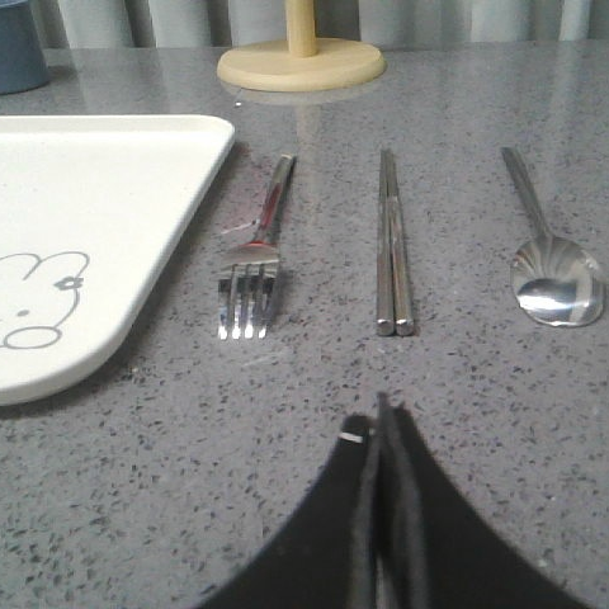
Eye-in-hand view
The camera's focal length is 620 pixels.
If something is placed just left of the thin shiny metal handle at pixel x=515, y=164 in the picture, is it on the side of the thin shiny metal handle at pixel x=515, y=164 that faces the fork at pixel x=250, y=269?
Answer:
yes
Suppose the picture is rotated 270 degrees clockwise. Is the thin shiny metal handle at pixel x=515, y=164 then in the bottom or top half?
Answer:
top
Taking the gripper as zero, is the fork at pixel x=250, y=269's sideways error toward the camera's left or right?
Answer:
left
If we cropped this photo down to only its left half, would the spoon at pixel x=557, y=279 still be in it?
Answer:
no
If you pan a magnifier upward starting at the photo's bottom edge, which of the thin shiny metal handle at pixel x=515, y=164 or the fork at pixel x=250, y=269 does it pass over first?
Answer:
the fork
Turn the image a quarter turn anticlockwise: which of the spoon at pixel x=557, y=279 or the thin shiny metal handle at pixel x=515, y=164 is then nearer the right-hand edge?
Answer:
the spoon
